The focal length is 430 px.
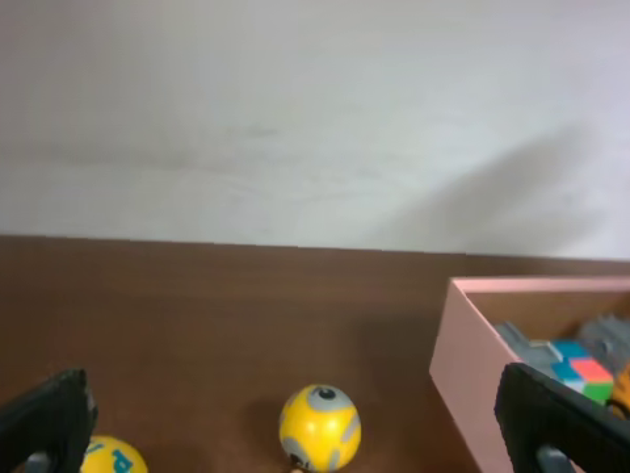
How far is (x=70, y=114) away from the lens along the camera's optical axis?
0.556m

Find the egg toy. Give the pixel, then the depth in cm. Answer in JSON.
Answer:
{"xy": [320, 427], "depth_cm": 27.8}

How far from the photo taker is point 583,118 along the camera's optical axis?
0.589m

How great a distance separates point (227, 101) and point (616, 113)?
52.5 centimetres

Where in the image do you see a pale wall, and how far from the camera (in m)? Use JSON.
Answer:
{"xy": [272, 118], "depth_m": 0.571}

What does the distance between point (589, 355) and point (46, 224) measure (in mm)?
689

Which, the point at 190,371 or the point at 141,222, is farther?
the point at 141,222

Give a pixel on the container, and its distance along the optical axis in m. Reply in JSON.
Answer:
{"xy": [475, 361], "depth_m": 0.328}

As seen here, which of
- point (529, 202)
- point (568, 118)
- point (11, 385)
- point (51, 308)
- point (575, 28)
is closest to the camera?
point (11, 385)

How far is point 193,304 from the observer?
48.8 centimetres

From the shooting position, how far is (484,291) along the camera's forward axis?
37.5cm

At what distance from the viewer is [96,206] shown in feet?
1.997

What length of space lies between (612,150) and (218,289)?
0.574 metres

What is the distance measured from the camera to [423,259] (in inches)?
24.87

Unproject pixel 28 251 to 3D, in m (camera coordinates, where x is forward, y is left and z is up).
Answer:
(0.577, 0.401, -0.021)

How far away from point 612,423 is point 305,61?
0.543 meters

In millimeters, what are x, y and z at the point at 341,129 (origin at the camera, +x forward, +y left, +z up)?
(581, -36, 145)

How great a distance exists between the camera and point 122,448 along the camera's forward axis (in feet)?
0.796

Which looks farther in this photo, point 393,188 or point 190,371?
point 393,188

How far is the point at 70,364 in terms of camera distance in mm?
385
